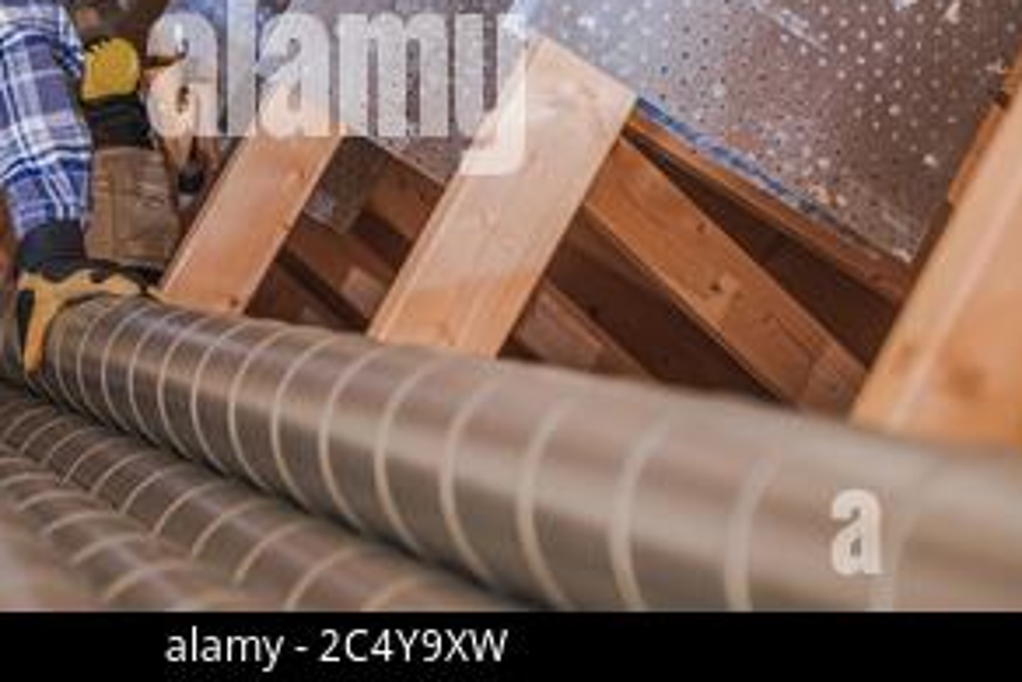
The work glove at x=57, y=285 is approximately 14 centimetres in width.
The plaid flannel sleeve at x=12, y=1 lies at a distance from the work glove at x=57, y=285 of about 36 centimetres.
